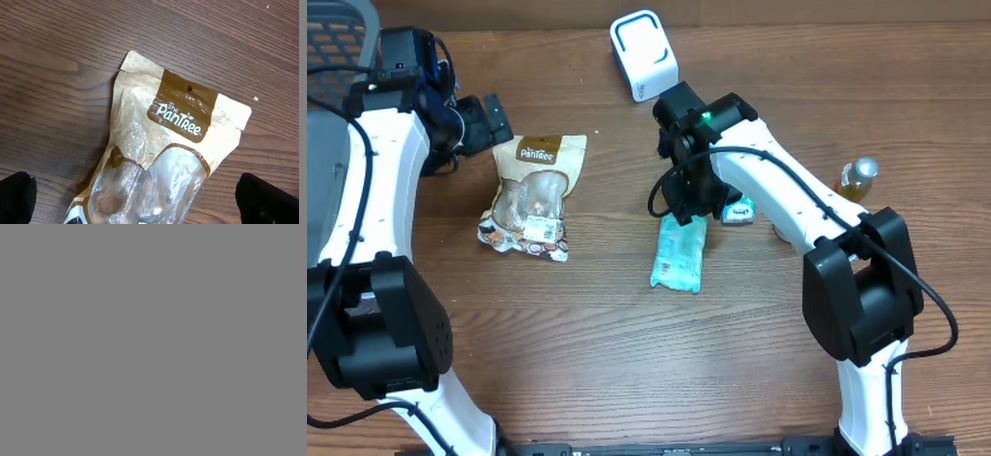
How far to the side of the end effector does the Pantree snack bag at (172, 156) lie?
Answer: 46 mm to the right.
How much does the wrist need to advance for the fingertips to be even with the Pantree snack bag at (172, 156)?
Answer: 100 mm.
